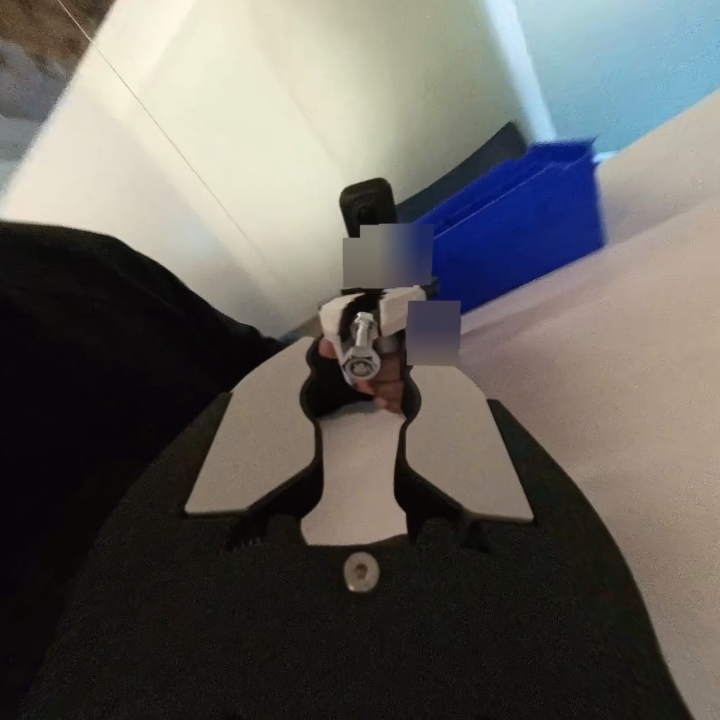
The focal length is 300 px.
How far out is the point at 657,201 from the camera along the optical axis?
31.3 centimetres

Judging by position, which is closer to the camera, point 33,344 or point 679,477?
point 679,477

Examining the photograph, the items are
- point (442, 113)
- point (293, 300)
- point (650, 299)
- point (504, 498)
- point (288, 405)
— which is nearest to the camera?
point (504, 498)

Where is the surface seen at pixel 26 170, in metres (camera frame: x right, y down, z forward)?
(-1.450, -0.825, 1.314)

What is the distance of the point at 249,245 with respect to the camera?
4.454 feet

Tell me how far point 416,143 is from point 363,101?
232mm

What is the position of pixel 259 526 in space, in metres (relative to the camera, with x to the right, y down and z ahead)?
(-0.021, 0.035, 0.064)

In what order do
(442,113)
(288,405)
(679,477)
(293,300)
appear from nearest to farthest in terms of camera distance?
(288,405), (679,477), (442,113), (293,300)

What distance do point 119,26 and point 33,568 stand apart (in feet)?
5.456

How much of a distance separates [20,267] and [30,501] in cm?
18.8

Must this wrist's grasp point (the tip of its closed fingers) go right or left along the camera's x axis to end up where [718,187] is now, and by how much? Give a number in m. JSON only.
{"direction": "right", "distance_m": 0.325}

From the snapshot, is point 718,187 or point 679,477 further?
point 718,187

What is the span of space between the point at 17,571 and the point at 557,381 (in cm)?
35.4

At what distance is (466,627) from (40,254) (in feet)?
1.272

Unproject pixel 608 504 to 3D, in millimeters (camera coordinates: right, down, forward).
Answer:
(119, 69, 145)

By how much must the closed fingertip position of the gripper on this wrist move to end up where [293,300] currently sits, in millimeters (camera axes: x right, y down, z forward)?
(-323, -280, 1327)

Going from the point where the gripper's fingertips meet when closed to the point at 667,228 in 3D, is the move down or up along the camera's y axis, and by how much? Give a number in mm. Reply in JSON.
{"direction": "up", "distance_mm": 108}

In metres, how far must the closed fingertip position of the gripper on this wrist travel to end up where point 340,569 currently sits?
0.104

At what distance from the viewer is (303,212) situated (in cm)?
126.6

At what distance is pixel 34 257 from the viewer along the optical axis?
258mm

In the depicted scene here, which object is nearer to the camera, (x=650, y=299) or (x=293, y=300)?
(x=650, y=299)

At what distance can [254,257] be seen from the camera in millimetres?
1384

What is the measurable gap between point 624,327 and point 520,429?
0.678 feet

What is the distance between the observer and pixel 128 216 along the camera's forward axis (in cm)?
134.9

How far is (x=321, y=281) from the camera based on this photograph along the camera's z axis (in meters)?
1.411

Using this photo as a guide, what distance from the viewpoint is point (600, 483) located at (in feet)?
0.500

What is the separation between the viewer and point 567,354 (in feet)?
0.749
